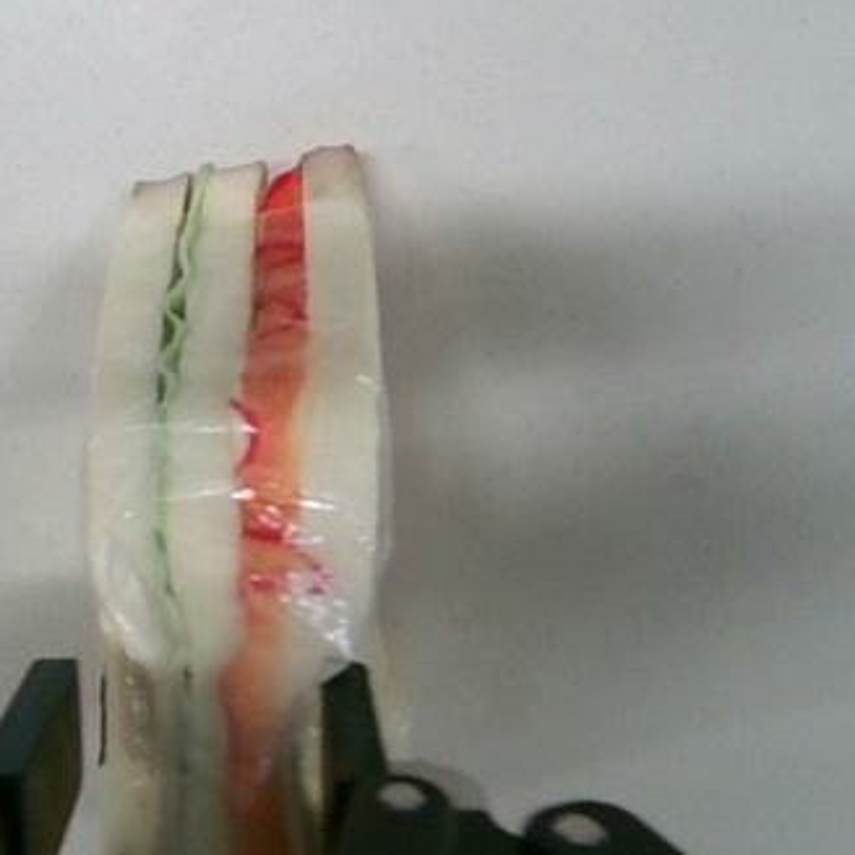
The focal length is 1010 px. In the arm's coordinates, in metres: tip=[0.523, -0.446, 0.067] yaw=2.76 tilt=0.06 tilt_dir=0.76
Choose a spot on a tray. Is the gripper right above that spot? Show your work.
Tray: at (689, 217)
Going straight down, the gripper lands at: (203, 710)
Error right in the picture ≈ 0.095 m
Error up in the picture ≈ 0.075 m
Picture right, in the arm's axes = (cos(yaw), sin(yaw)) = (cos(2.76), sin(2.76)) = (-0.928, 0.372)
Picture up, in the arm's axes = (-sin(yaw), cos(yaw)) = (-0.372, -0.928)
Move = error right * picture right + error up * picture up = 0.095 * (-0.928, 0.372) + 0.075 * (-0.372, -0.928) = (-0.116, -0.034) m
Target = tip + move = (0.523, -0.446) + (-0.116, -0.034) = (0.407, -0.480) m
Distance to move = sqrt((-0.116)^2 + (-0.034)^2) = 0.121 m
Lined up (within 0.02 m)? 0.121 >= 0.02, so no
